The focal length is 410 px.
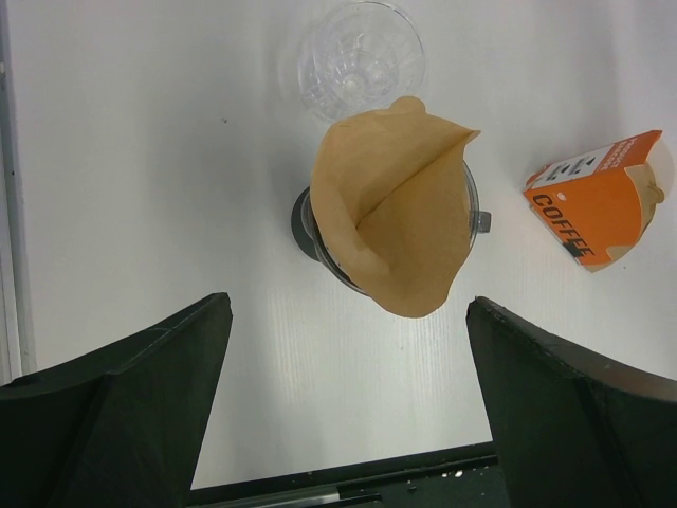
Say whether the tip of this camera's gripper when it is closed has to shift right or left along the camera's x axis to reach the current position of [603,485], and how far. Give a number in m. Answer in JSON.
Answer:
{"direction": "right", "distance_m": 0.044}

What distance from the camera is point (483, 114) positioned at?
48.1 cm

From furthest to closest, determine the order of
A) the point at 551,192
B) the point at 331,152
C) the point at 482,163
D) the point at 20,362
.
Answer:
1. the point at 482,163
2. the point at 551,192
3. the point at 20,362
4. the point at 331,152

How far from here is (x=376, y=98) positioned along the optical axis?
453 millimetres

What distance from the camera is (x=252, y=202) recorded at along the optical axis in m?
0.429

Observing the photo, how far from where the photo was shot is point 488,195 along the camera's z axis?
0.486 metres

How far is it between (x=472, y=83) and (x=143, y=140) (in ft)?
1.197

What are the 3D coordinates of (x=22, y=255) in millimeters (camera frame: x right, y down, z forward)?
(-305, 1, 388)

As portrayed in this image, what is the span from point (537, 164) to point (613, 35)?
0.197 metres

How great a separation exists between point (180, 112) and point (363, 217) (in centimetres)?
24.1

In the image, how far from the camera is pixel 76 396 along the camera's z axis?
0.221 ft

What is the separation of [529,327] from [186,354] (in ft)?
0.304

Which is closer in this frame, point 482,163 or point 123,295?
point 123,295

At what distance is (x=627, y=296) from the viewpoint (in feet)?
1.748

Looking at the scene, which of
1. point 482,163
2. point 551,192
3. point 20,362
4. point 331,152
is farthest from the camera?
point 482,163

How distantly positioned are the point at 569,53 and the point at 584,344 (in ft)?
1.192

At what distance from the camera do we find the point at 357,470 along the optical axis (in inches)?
18.31

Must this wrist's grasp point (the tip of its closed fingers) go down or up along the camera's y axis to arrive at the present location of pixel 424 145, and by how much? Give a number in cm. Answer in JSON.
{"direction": "up", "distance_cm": 8.1}

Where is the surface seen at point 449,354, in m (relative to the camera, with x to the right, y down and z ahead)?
(0.123, 0.116, 0.482)

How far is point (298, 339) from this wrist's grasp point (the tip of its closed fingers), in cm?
30.7

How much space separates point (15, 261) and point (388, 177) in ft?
1.209

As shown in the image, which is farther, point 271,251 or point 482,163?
point 482,163

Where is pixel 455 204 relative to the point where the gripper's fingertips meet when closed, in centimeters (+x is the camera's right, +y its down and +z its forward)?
(6.0, -4.7, 7.8)

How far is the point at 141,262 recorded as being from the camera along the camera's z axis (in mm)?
408

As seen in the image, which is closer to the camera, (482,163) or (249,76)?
(249,76)

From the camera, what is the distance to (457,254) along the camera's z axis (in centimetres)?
22.4

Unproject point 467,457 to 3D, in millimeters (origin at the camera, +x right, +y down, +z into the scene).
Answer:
(148, 244, 493)
